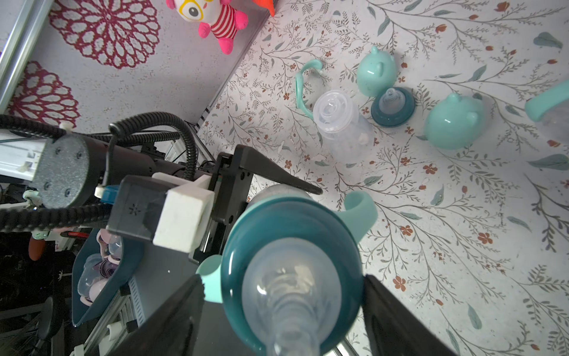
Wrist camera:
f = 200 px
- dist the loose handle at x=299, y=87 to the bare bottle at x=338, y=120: 179 mm.
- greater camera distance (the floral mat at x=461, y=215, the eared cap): The eared cap.
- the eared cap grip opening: 69 mm.
